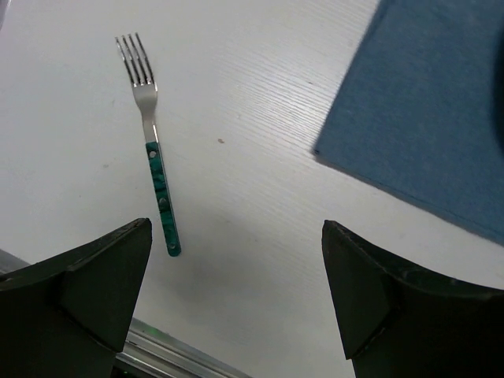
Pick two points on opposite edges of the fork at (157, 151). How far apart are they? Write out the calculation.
Physical size: about 18.8 cm
Edges: (128, 34), (174, 219)
Size in the image = sqrt((174 - 128)^2 + (219 - 34)^2) = 191 px
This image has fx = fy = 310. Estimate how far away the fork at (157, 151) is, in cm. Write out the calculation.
Depth = focal length * physical size / size in the image = 310 * 18.8 / 191 = 30.5 cm
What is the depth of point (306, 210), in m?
0.304
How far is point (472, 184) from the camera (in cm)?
28.6
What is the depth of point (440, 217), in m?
0.294
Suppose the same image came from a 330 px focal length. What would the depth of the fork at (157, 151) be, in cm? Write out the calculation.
Depth = focal length * physical size / size in the image = 330 * 18.8 / 191 = 32.5 cm
